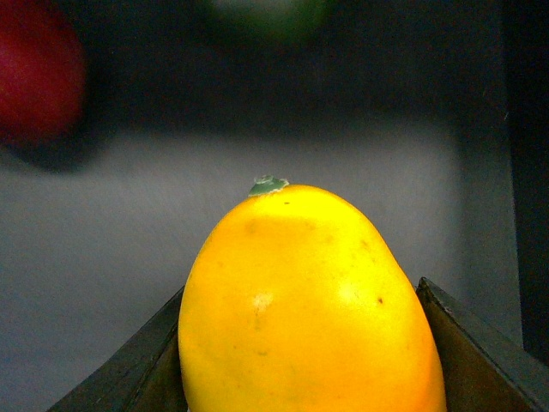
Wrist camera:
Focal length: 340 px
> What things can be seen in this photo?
A rounded yellow-orange object, part of a rounded red object, part of a green object, a grey surface and dark gripper jaws are in view.
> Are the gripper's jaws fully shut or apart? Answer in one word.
Apart
> does the bright yellow mango near (304, 308) sit closer to the lens than point (233, 67) does
Reply YES or NO.
YES
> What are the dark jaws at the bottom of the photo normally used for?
They are used for picking things up.
> Please tell me whether point (21, 44) or point (496, 333) is farther from the camera.
point (21, 44)
